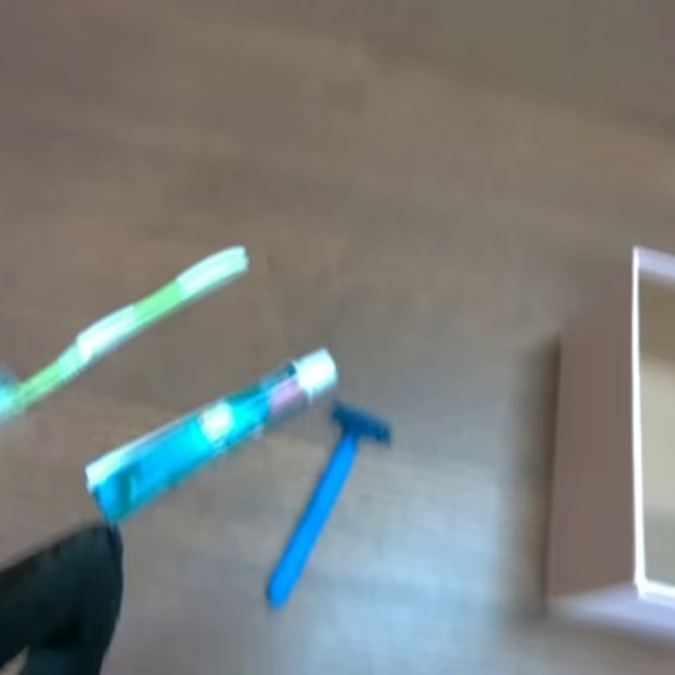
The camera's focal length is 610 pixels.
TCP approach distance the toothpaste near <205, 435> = 20.9 cm
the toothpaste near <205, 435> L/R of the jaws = left
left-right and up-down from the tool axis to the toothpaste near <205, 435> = left: 12.0 cm / down: 12.5 cm
